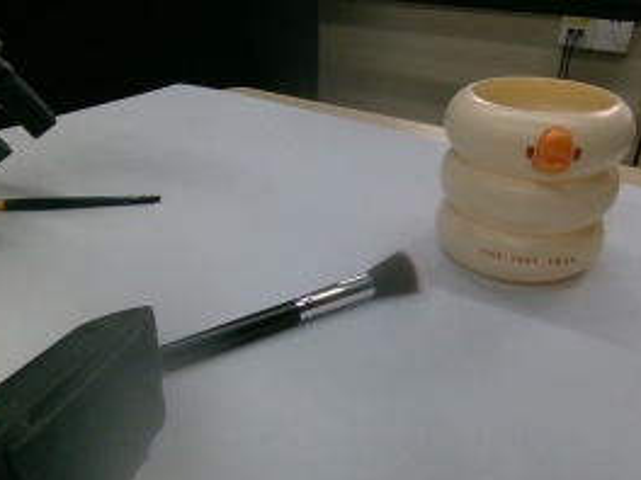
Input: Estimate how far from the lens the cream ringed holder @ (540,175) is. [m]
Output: 0.268 m or so.
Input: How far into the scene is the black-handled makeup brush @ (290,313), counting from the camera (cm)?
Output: Approximately 27.3 cm.
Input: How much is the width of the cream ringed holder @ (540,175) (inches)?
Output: Just about 3.9 in.
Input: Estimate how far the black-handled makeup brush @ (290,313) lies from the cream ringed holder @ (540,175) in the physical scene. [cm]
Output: They're about 14.6 cm apart.
